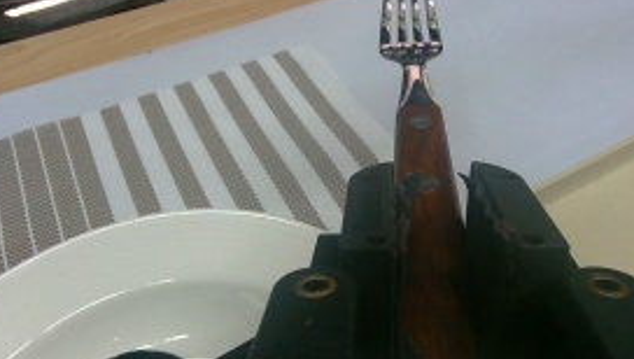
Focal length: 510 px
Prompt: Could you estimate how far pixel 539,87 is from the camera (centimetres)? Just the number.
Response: 31.0

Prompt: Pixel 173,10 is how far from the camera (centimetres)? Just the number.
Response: 43.0

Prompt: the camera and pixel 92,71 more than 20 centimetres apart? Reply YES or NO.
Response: YES

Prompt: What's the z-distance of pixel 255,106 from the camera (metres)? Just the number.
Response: 0.316

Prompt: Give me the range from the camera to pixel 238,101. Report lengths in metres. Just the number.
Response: 0.320

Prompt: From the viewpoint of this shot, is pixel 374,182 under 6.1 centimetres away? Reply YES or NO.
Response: NO

